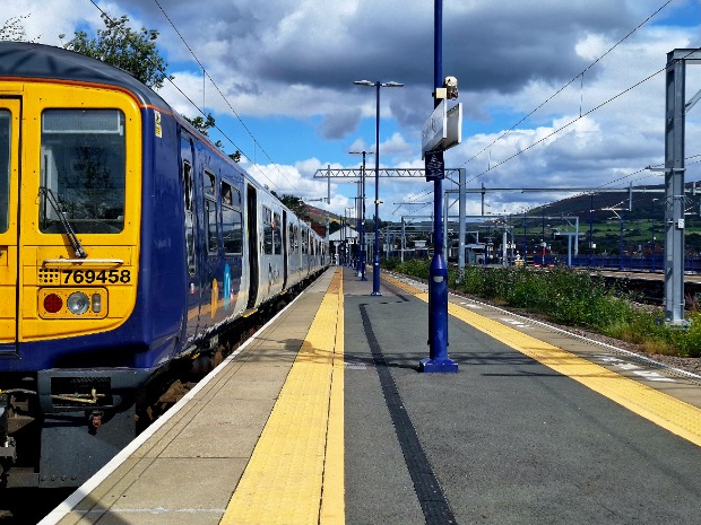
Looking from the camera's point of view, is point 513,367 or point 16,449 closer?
point 16,449

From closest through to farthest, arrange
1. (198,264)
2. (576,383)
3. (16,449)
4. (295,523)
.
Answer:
(295,523) < (16,449) < (198,264) < (576,383)

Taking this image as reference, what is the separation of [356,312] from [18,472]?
1624 centimetres

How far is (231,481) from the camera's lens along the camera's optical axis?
555 cm

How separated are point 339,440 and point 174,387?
12.0 ft

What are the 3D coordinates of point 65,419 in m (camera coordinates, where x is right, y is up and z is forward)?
(-1.98, -1.09, 5.98)

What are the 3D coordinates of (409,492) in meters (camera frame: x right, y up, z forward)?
(0.37, -1.45, 5.48)

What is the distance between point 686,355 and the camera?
44.5 ft

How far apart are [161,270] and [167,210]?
20.5 inches

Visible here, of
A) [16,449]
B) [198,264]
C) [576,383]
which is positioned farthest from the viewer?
[576,383]

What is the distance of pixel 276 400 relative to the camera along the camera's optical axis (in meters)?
8.53

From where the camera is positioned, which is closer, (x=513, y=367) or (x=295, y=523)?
(x=295, y=523)

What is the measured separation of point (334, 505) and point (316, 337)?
9.91 metres

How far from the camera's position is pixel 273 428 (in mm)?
7186

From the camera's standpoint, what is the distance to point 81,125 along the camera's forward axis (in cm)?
611

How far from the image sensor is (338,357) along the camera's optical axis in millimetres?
12208

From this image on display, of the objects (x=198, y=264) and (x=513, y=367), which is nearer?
(x=198, y=264)

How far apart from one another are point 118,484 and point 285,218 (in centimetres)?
1599

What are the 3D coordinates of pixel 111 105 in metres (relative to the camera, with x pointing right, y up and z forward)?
(-1.70, 1.12, 6.14)

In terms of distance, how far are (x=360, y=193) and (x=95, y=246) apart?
50069 mm

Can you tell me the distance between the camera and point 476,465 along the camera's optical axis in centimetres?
620

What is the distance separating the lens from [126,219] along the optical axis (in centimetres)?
606

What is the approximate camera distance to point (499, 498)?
540cm
